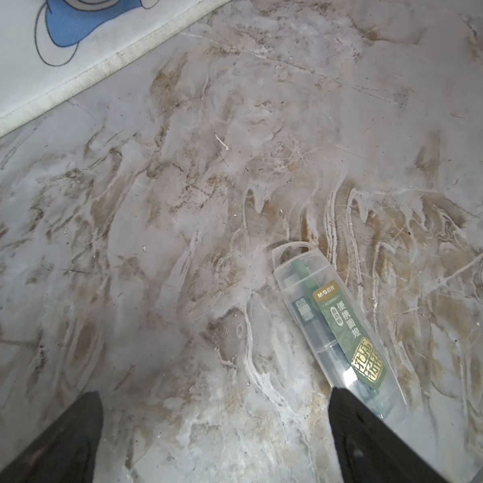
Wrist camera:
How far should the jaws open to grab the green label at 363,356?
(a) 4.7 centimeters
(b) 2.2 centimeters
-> b
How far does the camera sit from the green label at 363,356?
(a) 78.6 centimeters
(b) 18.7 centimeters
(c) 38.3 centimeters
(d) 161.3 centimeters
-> b
